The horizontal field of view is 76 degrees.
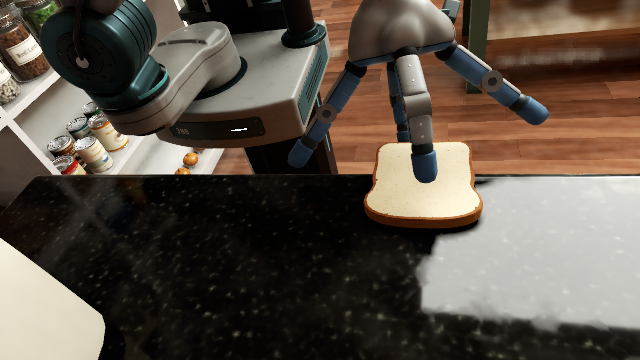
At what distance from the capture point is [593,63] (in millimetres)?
1972

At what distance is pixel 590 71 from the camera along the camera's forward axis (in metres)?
1.934

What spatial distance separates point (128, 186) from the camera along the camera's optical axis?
51.9 centimetres

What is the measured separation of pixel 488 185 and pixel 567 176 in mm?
73

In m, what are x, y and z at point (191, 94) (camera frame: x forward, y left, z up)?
(0.653, 0.204, 0.136)

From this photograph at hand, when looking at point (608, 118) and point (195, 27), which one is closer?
point (195, 27)

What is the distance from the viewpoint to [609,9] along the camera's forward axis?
178.7cm

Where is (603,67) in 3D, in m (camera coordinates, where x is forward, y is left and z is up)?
(1.936, -1.335, 0.530)

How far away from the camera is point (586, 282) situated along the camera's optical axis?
32.0 centimetres

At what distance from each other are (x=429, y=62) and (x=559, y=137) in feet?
2.752

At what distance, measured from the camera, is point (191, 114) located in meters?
0.689

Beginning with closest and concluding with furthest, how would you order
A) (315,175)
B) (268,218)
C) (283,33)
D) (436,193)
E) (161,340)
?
(161,340)
(436,193)
(268,218)
(315,175)
(283,33)

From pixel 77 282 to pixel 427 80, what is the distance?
6.571ft

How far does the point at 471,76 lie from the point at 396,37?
9.7cm

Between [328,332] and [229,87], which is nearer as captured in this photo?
[328,332]

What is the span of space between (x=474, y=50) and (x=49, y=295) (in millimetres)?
1890

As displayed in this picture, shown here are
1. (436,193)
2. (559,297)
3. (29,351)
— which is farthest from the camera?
(436,193)

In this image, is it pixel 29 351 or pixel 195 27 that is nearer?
pixel 29 351

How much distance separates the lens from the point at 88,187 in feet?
1.753

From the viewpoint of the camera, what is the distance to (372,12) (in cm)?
37.6

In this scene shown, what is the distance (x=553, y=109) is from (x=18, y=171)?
199.9 cm

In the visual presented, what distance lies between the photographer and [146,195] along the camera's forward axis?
499 mm

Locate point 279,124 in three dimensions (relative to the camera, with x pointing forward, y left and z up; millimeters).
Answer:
(689, 68, 93)
